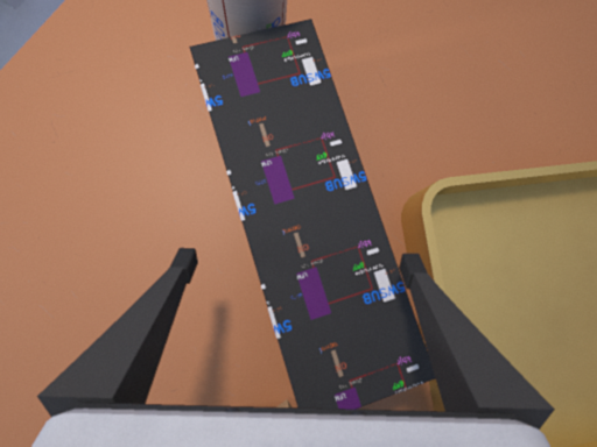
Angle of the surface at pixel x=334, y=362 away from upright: 90 deg
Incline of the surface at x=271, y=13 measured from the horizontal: 90 deg
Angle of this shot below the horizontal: 80 deg
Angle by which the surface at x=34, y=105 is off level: 0 deg
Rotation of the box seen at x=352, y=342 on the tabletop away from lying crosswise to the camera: 72 deg
